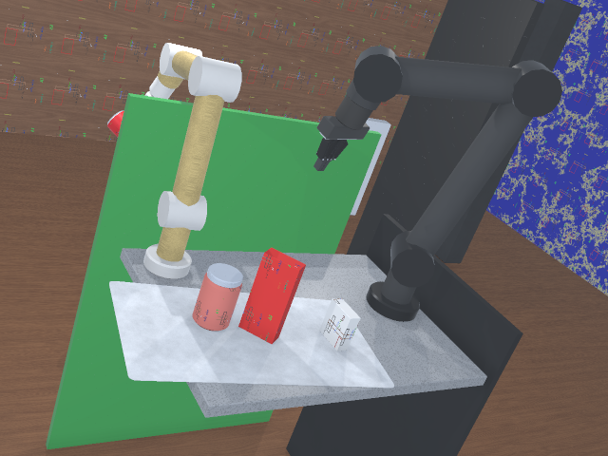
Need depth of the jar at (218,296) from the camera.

about 145 cm

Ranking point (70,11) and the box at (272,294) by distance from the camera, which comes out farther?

point (70,11)

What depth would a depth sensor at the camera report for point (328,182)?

about 207 cm

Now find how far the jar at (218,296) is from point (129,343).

about 20 cm

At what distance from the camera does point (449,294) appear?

about 183 cm

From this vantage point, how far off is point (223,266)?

about 149 cm

